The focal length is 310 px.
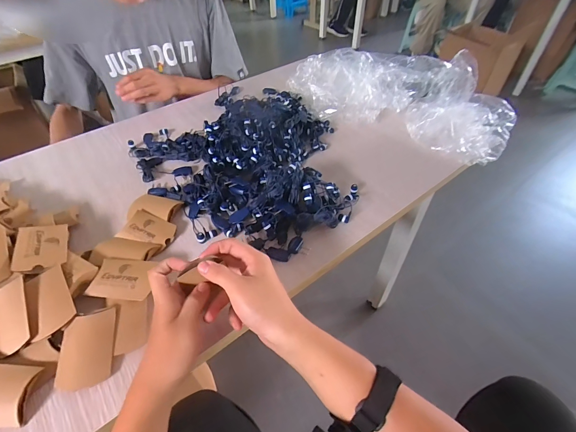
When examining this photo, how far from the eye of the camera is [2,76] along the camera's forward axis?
1.535 metres

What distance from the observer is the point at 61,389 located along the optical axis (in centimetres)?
33.8

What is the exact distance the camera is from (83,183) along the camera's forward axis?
0.580 meters

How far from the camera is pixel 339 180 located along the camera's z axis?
0.557 metres

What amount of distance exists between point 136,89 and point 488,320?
124.4cm

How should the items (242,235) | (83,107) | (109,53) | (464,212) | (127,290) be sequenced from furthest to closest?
1. (464,212)
2. (83,107)
3. (109,53)
4. (242,235)
5. (127,290)

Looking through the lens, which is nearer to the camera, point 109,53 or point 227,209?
point 227,209

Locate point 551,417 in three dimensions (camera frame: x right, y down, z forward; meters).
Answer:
(0.418, 0.319, 0.489)

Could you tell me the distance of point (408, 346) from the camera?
1.038 meters

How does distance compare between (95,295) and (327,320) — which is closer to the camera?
(95,295)

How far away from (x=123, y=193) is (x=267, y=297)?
374mm

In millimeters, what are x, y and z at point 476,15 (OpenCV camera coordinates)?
(1083, -1150, 1767)

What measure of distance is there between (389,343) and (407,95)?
2.658 ft

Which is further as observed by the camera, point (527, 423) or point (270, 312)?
point (527, 423)

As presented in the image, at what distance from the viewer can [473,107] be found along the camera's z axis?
558 mm

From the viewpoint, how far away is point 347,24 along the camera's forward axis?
244.2 cm

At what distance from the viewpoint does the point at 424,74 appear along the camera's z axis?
633mm

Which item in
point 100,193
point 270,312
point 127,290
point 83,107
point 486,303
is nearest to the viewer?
point 270,312

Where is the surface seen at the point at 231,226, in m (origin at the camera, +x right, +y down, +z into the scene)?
(-0.089, 0.017, 0.484)

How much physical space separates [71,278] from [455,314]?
1.159m

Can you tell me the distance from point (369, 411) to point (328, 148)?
0.460 metres

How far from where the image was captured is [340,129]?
0.652 metres

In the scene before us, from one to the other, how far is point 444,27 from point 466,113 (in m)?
1.853
